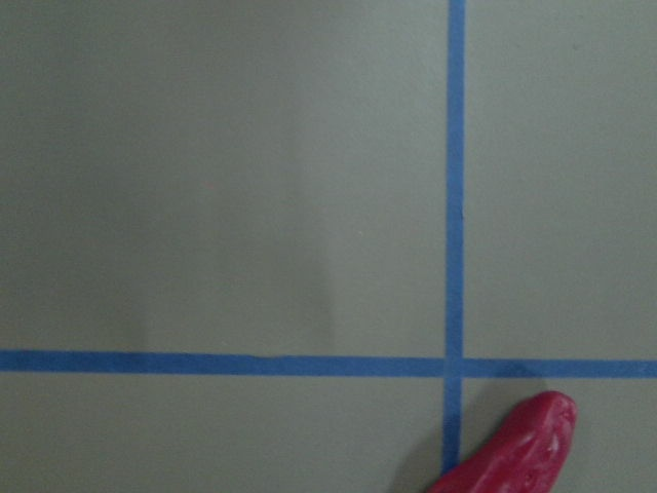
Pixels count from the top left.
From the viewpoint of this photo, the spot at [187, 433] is two hundred twenty-nine millimetres away.
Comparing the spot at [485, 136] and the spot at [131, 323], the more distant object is the spot at [485, 136].
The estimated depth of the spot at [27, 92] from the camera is two hundred thirty-two millimetres.
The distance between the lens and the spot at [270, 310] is two hundred forty millimetres.
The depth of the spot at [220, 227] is two hundred forty millimetres.
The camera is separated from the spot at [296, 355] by two hundred forty millimetres.
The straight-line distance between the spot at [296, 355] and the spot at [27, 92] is one hundred eighty-five millimetres.
